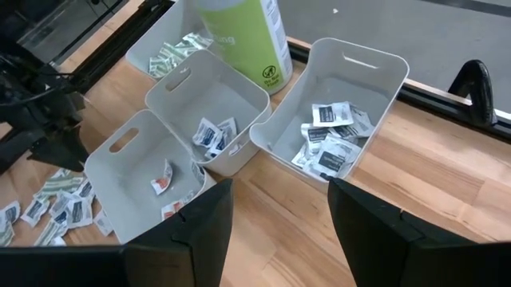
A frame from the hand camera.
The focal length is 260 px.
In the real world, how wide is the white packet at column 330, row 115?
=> ~5.4 cm
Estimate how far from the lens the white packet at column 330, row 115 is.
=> ~38.6 cm
